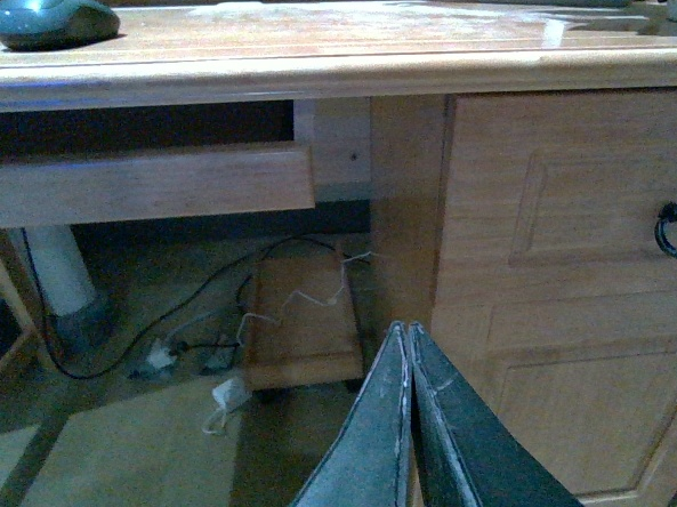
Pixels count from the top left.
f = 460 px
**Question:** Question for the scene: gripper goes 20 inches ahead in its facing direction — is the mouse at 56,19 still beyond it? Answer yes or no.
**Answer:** No.

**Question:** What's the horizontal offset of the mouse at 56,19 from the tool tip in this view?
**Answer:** Left: 23.0 centimetres.

